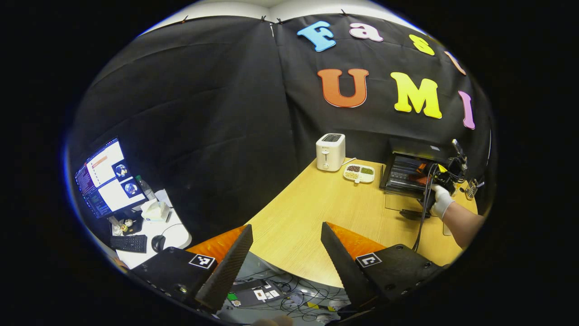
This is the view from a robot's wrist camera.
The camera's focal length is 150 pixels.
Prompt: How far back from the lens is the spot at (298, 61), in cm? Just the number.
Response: 66.4

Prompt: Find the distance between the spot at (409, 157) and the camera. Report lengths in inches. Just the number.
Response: 14.9

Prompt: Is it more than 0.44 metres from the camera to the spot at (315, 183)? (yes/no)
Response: yes

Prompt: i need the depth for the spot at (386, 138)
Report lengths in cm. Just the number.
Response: 67.2

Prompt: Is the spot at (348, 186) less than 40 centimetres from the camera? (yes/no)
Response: no

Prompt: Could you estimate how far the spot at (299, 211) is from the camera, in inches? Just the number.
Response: 18.7

